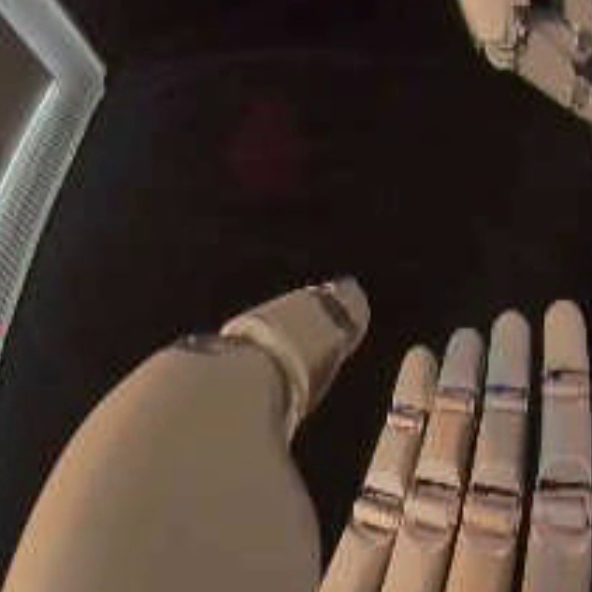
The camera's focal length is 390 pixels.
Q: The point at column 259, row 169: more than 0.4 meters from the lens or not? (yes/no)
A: yes
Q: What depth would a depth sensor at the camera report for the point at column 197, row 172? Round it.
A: 1.07 meters
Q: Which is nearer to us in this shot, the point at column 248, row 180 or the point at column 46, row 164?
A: the point at column 248, row 180
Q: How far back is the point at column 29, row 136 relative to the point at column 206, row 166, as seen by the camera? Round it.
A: 0.31 meters
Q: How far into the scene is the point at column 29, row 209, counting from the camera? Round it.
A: 1.34 meters
